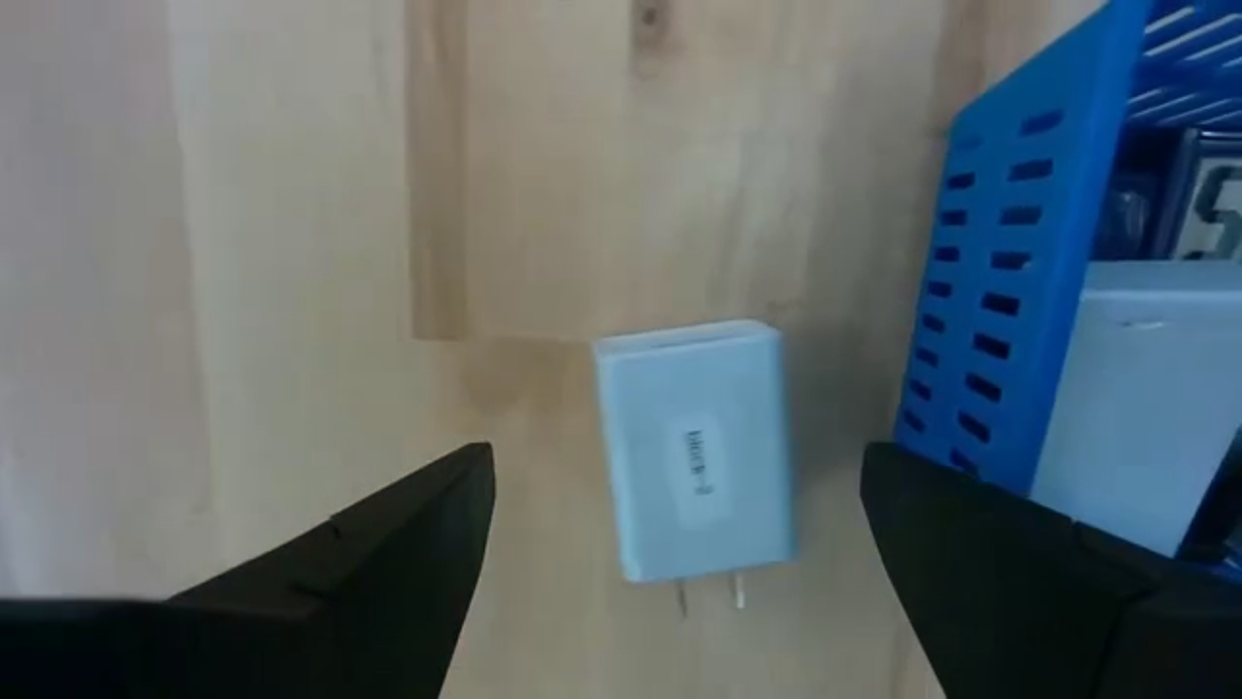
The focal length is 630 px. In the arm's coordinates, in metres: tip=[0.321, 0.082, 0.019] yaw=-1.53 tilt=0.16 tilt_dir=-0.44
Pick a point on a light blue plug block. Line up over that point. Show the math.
Light blue plug block: pixel (693, 472)
Going straight down, the gripper lands at: (675, 443)
Offset right in the picture ≈ 0.004 m
Offset up in the picture ≈ -0.006 m
Picture right, in the arm's axes = (cos(yaw), sin(yaw)) = (cos(-1.53), sin(-1.53)) = (0.041, -0.999)
Picture up, in the arm's axes = (-sin(yaw), cos(yaw)) = (0.999, 0.041)
Move = offset right × picture right + offset up × picture up = 0.004 × (0.041, -0.999) + (-0.006) × (0.999, 0.041) = (-0.006, -0.004) m
New position = tip + move = (0.321, 0.082) + (-0.006, -0.004) = (0.315, 0.078) m
Distance to move = √((-0.006)² + (-0.004)²) = 0.007 m
Lined up to begin with (within 0.02 m)? 0.007 < 0.02, so yes
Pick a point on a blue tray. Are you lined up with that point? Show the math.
Blue tray: pixel (1010, 292)
Going straight down, the gripper lands at: (675, 443)
Offset right in the picture ≈ 0.047 m
Offset up in the picture ≈ 0.031 m
Picture right, in the arm's axes = (cos(yaw), sin(yaw)) = (cos(-1.53), sin(-1.53)) = (0.041, -0.999)
Picture up, in the arm's axes = (-sin(yaw), cos(yaw)) = (0.999, 0.041)
Move = offset right × picture right + offset up × picture up = 0.047 × (0.041, -0.999) + 0.031 × (0.999, 0.041) = (0.033, -0.046) m
New position = tip + move = (0.321, 0.082) + (0.033, -0.046) = (0.354, 0.036) m
Distance to move = √(0.033² + (-0.046)²) = 0.057 m
Lined up (within 0.02 m)? 0.057 ≥ 0.02, so no
